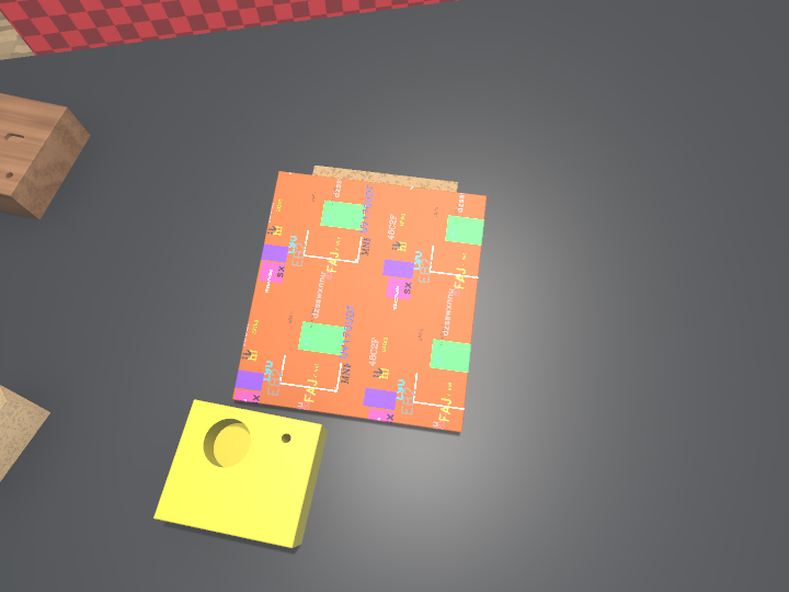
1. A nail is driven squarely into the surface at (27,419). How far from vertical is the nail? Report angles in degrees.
90
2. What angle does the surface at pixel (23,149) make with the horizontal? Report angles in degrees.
0
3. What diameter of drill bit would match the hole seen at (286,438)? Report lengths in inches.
0.2
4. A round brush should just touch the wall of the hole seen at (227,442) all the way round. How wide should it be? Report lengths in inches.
1.1
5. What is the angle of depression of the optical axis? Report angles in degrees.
67
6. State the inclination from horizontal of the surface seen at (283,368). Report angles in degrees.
10
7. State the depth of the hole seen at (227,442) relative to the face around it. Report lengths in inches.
0.7
